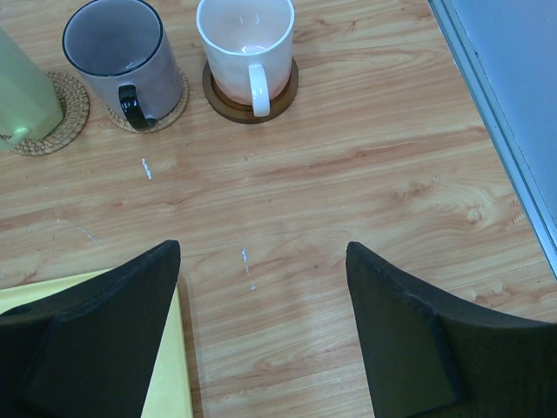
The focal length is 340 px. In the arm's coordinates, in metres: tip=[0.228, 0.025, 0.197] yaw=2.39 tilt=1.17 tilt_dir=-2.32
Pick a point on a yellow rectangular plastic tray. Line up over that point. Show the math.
Yellow rectangular plastic tray: at (169, 395)
Going straight down, the gripper lands at: (269, 285)
Error right in the picture: about -0.089 m
Error up in the picture: about -0.097 m
Picture right, in the arm's axes = (cos(yaw), sin(yaw)) = (cos(2.39), sin(2.39)) = (-0.731, 0.683)
Picture up, in the arm's axes = (-sin(yaw), cos(yaw)) = (-0.683, -0.731)
Move = error right * picture right + error up * picture up = -0.089 * (-0.731, 0.683) + (-0.097) * (-0.683, -0.731) = (0.131, 0.010) m
Goal = tip + move = (0.228, 0.025) + (0.131, 0.010) = (0.359, 0.035) m
Distance to move = sqrt(0.131^2 + 0.010^2) = 0.131 m
Lined up before moving (within 0.02 m)? 0.131 >= 0.02, so no
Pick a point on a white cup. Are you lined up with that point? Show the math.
White cup: at (246, 34)
Going straight down, the gripper lands at: (269, 285)
Error right in the picture: about -0.023 m
Error up in the picture: about 0.243 m
Picture right, in the arm's axes = (cos(yaw), sin(yaw)) = (cos(2.39), sin(2.39)) = (-0.731, 0.683)
Picture up, in the arm's axes = (-sin(yaw), cos(yaw)) = (-0.683, -0.731)
Move = error right * picture right + error up * picture up = -0.023 * (-0.731, 0.683) + 0.243 * (-0.683, -0.731) = (-0.149, -0.193) m
Goal = tip + move = (0.228, 0.025) + (-0.149, -0.193) = (0.079, -0.168) m
Distance to move = sqrt((-0.149)^2 + (-0.193)^2) = 0.244 m
Lined up (within 0.02 m)? 0.244 >= 0.02, so no
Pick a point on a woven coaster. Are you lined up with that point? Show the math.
Woven coaster: at (171, 117)
Going straight down, the gripper lands at: (269, 285)
Error right in the picture: about -0.109 m
Error up in the picture: about 0.180 m
Picture right, in the arm's axes = (cos(yaw), sin(yaw)) = (cos(2.39), sin(2.39)) = (-0.731, 0.683)
Picture up, in the arm's axes = (-sin(yaw), cos(yaw)) = (-0.683, -0.731)
Move = error right * picture right + error up * picture up = -0.109 * (-0.731, 0.683) + 0.180 * (-0.683, -0.731) = (-0.043, -0.206) m
Goal = tip + move = (0.228, 0.025) + (-0.043, -0.206) = (0.185, -0.181) m
Distance to move = sqrt((-0.043)^2 + (-0.206)^2) = 0.210 m
Lined up (within 0.02 m)? 0.210 >= 0.02, so no
